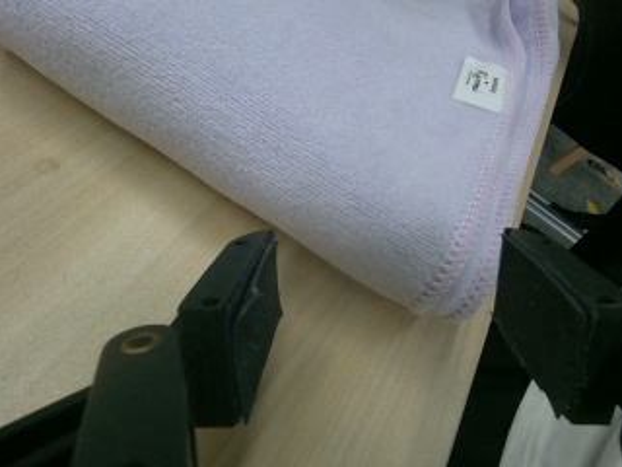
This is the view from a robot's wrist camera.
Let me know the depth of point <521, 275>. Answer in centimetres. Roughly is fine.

9 centimetres

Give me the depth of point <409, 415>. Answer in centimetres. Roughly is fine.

13 centimetres

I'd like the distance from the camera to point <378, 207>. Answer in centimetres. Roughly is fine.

12 centimetres

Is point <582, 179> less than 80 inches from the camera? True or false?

true

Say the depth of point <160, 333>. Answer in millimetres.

67 millimetres

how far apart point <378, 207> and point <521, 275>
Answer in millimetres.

49 millimetres

